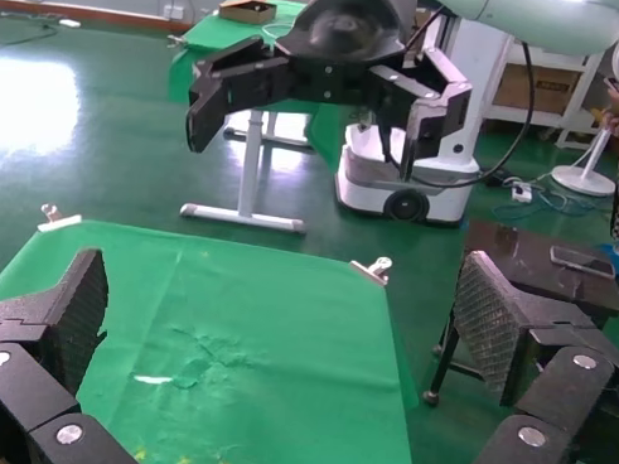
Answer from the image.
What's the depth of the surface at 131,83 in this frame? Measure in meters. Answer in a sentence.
The range from the camera to the surface at 131,83 is 3.46m.
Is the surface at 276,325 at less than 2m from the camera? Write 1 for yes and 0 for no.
1
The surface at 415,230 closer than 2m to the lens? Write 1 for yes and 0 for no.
0
